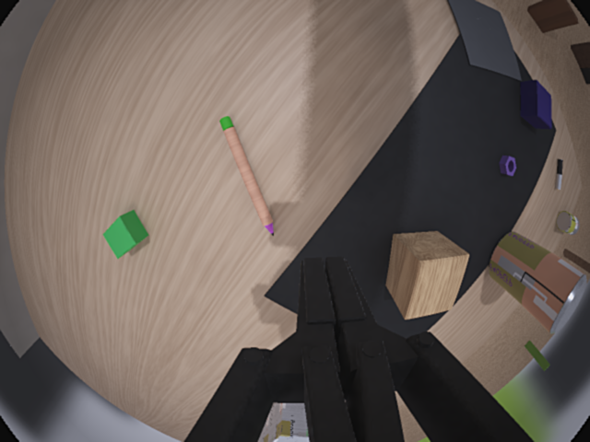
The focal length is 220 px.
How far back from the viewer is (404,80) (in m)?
0.139

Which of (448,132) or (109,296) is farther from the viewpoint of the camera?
(109,296)

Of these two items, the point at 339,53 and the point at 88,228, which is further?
the point at 88,228

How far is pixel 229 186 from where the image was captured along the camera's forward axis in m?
0.172

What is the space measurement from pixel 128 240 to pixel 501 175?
381mm

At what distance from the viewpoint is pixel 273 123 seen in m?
0.156

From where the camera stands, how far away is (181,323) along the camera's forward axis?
225 mm

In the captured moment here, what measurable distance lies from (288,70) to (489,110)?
0.198 m

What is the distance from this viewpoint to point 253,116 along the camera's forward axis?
15.4 cm

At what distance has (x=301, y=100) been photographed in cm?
15.0

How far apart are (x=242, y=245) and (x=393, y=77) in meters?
0.192

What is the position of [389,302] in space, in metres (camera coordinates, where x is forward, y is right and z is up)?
(0.203, 0.098, -0.085)

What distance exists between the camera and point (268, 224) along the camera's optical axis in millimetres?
172

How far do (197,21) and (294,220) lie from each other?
0.204m

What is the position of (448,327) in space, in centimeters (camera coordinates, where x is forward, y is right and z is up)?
(22.2, 20.7, -14.4)

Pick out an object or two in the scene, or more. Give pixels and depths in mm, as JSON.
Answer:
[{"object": "block", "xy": [425, 273], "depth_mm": 131}, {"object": "can", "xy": [523, 275], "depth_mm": 128}, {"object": "nut", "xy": [504, 165], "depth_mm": 144}, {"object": "pen", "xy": [246, 173], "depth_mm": 160}]

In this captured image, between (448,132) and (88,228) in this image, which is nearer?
(448,132)

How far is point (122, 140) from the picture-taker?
0.158 m
